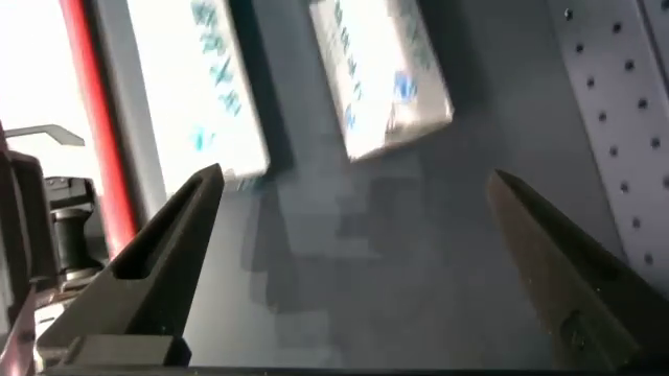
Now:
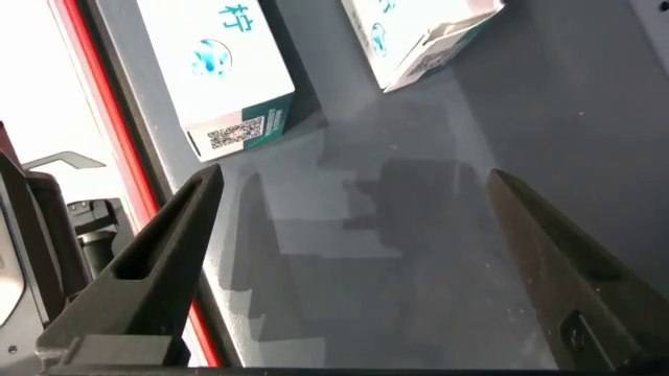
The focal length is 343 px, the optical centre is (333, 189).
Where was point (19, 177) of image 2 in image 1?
[5, 163]
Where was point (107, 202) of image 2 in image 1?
[86, 181]
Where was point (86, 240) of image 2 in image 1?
[58, 216]
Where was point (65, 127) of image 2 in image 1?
[55, 101]
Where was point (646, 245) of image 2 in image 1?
hidden
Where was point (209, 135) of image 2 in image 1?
hidden
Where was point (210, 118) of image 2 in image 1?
hidden
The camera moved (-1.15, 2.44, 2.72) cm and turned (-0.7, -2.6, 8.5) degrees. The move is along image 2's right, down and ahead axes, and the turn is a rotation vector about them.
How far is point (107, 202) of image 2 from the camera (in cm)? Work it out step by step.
Match in image 1: (86, 181)
Lens distortion: small
With the camera's turn undone = (86, 181) rotated by (0.7, 2.6, -8.5) degrees = (110, 211)
Parallax in y = 211 - 202 = 9 px, too small to triangulate
Depth by eye ≈ 79.8 cm
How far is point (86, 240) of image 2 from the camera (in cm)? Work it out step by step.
Match in image 1: (58, 216)
Lens distortion: small
With the camera's turn undone = (58, 216) rotated by (0.7, 2.6, -8.5) degrees = (89, 249)
Parallax in y = 249 - 240 = 9 px, too small to triangulate
Depth by eye ≈ 80.0 cm
